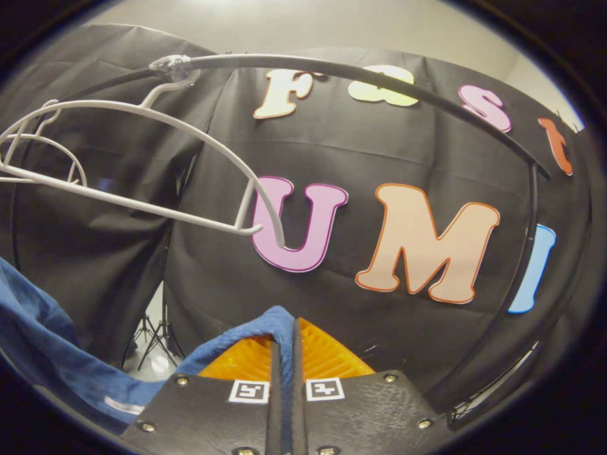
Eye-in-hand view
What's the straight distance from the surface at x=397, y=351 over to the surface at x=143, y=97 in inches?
About 52.3 inches
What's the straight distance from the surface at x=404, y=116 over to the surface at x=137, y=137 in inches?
About 36.2 inches
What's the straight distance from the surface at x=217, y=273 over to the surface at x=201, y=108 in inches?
About 31.7 inches
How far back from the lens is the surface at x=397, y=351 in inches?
About 18.9 inches
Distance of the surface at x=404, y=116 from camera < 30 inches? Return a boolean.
True
